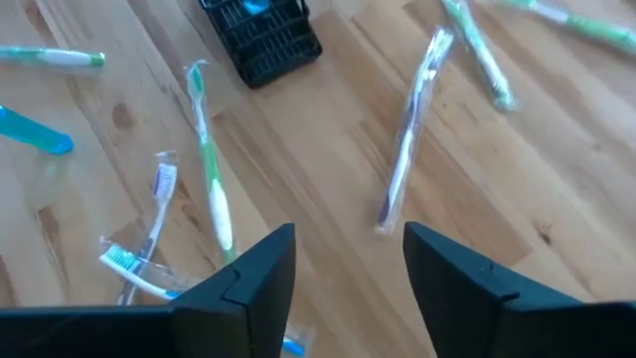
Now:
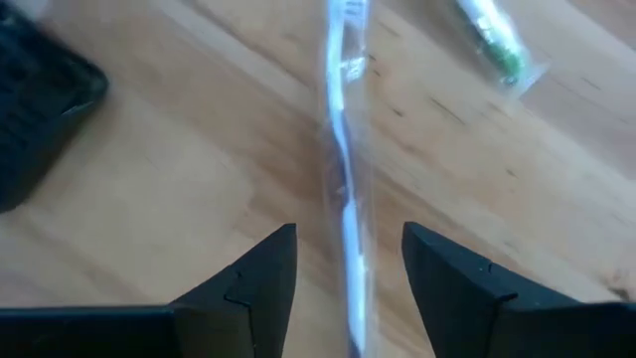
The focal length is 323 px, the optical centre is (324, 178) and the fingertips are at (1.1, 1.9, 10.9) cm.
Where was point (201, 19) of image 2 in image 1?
[368, 43]
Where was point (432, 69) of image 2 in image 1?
[466, 92]
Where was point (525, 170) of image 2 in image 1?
[502, 152]
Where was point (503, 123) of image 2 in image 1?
[495, 126]
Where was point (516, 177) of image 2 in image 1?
[497, 153]
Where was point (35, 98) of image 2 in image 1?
[294, 46]
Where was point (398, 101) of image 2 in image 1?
[446, 101]
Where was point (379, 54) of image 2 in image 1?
[442, 78]
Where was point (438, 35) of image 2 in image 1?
[472, 78]
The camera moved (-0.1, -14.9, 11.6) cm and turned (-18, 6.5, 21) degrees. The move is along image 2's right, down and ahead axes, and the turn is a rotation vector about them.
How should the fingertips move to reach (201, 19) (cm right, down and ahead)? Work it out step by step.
In image 1: (368, 43)
Lens distortion: small
Without the rotation = (368, 43) rotated by (18, -6.5, -21) degrees = (253, -99)
Parallax in y = -99 - 19 = -118 px
Pixels from centre = -99 - 178 = -277 px
Depth = (focal length × move down - pixels from centre × move ahead) / parallax = (323 × (-14.9) - (-277) × 11.6) / (-118) = (-4812.7 - (-3213.2)) / (-118) = -1599.5 / (-118) = 13.6 cm
Right of the camera = (x - centre x) × depth / focal length = (201 - 324) × 13.6 / 323 = -5.2 cm
Down from the camera = (y - centre y) × depth / focal length = (19 - 178) × 13.6 / 323 = -6.7 cm
From the fingertips = (right, down, depth) - fingertips = (-5.2, -6.7, 13.6) - (1.1, 1.9, 10.9) = (-6.3, -8.6, 2.7) cm
Is that point where the fingertips would close? no
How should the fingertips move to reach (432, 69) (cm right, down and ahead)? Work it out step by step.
In image 1: (466, 92)
Lens distortion: small
Without the rotation = (466, 92) rotated by (18, -6.5, -21) degrees = (380, -71)
Parallax in y = -71 - 69 = -140 px
Pixels from centre = -71 - 178 = -249 px
Depth = (focal length × move down - pixels from centre × move ahead) / parallax = (323 × (-14.9) - (-249) × 11.6) / (-140) = (-4812.7 - (-2888.4)) / (-140) = -1924.3 / (-140) = 13.7 cm
Right of the camera = (x - centre x) × depth / focal length = (432 - 324) × 13.7 / 323 = 4.6 cm
Down from the camera = (y - centre y) × depth / focal length = (69 - 178) × 13.7 / 323 = -4.6 cm
From the fingertips = (right, down, depth) - fingertips = (4.6, -4.6, 13.7) - (1.1, 1.9, 10.9) = (3.5, -6.5, 2.8) cm
Is that point where the fingertips would close? no
